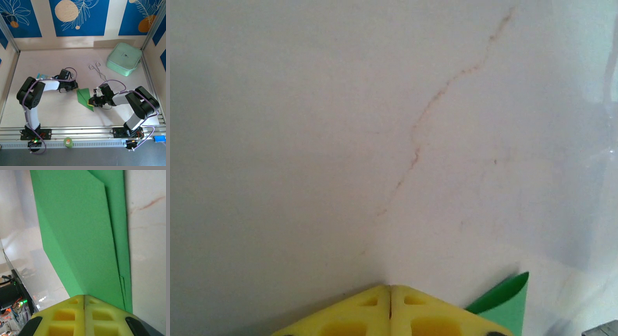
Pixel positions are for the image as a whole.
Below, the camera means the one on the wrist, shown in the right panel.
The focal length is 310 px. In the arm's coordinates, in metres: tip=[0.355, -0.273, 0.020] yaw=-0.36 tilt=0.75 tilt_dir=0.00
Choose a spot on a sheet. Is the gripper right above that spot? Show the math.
Sheet: pixel (502, 301)
Going straight down, the gripper lands at: (387, 299)
Error right in the picture ≈ 0.062 m
Error up in the picture ≈ -0.024 m
Picture right, in the arm's axes = (cos(yaw), sin(yaw)) = (cos(-0.36), sin(-0.36)) = (0.936, -0.352)
Picture up, in the arm's axes = (-sin(yaw), cos(yaw)) = (0.352, 0.936)
Move = error right · picture right + error up · picture up = 0.062 · (0.936, -0.352) + (-0.024) · (0.352, 0.936) = (0.050, -0.044) m
Target = tip + move = (0.355, -0.273) + (0.050, -0.044) = (0.405, -0.317) m
Distance to move = √(0.050² + (-0.044)²) = 0.067 m
Lined up (within 0.02 m)? 0.067 ≥ 0.02, so no
